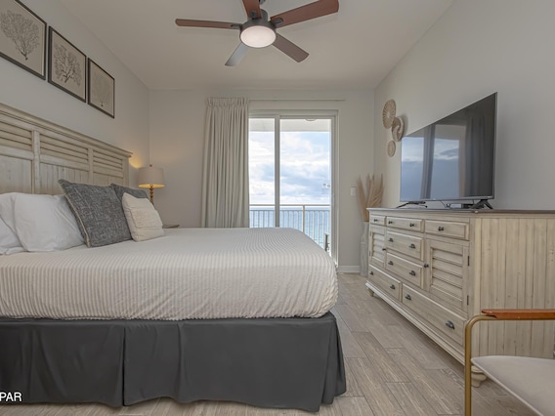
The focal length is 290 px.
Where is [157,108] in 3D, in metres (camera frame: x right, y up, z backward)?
(-1.82, 1.50, -4.23)

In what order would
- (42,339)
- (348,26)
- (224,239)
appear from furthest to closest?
(348,26), (224,239), (42,339)

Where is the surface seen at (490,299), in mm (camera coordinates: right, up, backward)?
(1201, -516, -1673)

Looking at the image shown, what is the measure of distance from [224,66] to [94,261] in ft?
9.81

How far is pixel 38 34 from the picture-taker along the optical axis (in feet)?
6.86

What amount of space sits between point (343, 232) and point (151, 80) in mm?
3574

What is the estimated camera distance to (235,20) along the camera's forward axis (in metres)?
2.70

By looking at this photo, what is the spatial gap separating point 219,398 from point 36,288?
3.51 feet

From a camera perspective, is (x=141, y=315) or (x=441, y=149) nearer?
(x=141, y=315)

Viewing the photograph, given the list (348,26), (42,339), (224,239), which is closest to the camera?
(42,339)

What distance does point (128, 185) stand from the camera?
11.5 feet

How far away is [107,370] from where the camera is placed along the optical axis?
1403mm

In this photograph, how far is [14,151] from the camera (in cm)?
184

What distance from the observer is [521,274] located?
1673 mm

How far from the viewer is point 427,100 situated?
301cm

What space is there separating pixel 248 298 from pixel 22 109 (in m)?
2.15

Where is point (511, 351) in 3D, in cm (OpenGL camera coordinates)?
(132, -81, -168)

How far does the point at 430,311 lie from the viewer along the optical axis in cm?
208

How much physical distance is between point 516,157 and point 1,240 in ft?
10.6

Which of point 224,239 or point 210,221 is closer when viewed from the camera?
point 224,239

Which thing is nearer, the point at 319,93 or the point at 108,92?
the point at 108,92

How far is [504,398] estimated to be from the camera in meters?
1.58

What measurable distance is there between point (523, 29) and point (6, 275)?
334 cm
